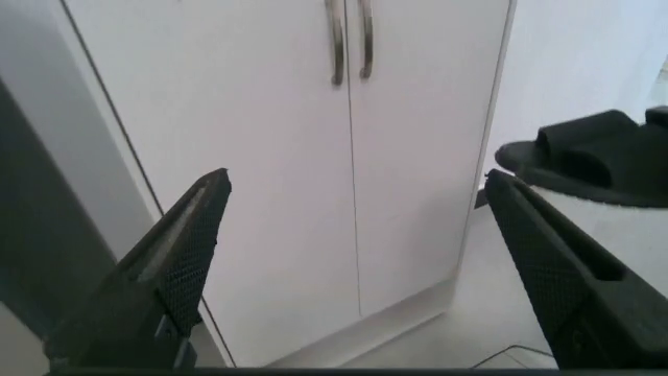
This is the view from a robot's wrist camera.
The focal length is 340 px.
Q1. Pixel [501, 354] is how far from the camera (centimetres)? Answer in JSON.
A1. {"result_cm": 81.8}

Q2. closest to cam between pixel [340, 192] and pixel [456, 234]? Answer in JSON.
A2. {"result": "pixel [340, 192]"}

Q3. How far is pixel [385, 253] from where the picture was taken (centimetres)? Answer in JSON.
A3. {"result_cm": 69.3}

Q4. am i right that pixel [578, 34] is further from camera than pixel [135, 233]
Answer in JSON.
A4. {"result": true}

Q5. Does pixel [619, 45] sit beyond the 40 cm mark from the camera? Answer in JSON.
A5. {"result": true}

Q6. how far is it pixel [578, 34] to pixel [619, 45]
I need it in centimetres. Answer in JSON.
A6. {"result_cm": 23.0}

